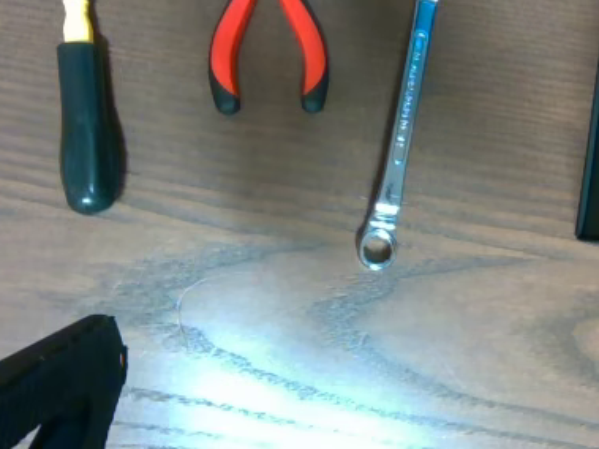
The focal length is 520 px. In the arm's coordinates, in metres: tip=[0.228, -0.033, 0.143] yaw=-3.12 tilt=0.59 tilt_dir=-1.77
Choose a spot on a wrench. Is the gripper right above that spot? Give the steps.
Wrench: pixel (376, 236)
Where the gripper would land: (325, 271)
Error right in the image ≈ 0.023 m
Error up in the image ≈ 0.016 m
Image right, in the arm's axes = (cos(yaw), sin(yaw)) = (cos(-3.12), sin(-3.12)) = (-1.000, -0.022)
Image up, in the arm's axes = (-sin(yaw), cos(yaw)) = (0.022, -1.000)
Move = error right × image right + error up × image up = 0.023 × (-1.000, -0.022) + 0.016 × (0.022, -1.000) = (-0.023, -0.017) m
New position = tip + move = (0.228, -0.033) + (-0.023, -0.017) = (0.205, -0.050) m
Distance to move = √((-0.023)² + (-0.017)²) = 0.029 m
Lined up (within 0.02 m)? 0.029 ≥ 0.02, so no
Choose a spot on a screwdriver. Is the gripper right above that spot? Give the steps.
Screwdriver: pixel (92, 143)
Where the gripper would land: (325, 271)
Error right in the image ≈ -0.103 m
Error up in the image ≈ 0.055 m
Image right, in the arm's axes = (cos(yaw), sin(yaw)) = (cos(-3.12), sin(-3.12)) = (-1.000, -0.022)
Image up, in the arm's axes = (-sin(yaw), cos(yaw)) = (0.022, -1.000)
Move = error right × image right + error up × image up = -0.103 × (-1.000, -0.022) + 0.055 × (0.022, -1.000) = (0.104, -0.053) m
New position = tip + move = (0.228, -0.033) + (0.104, -0.053) = (0.332, -0.086) m
Distance to move = √(0.104² + (-0.053)²) = 0.117 m
Lined up (within 0.02 m)? 0.117 ≥ 0.02, so no
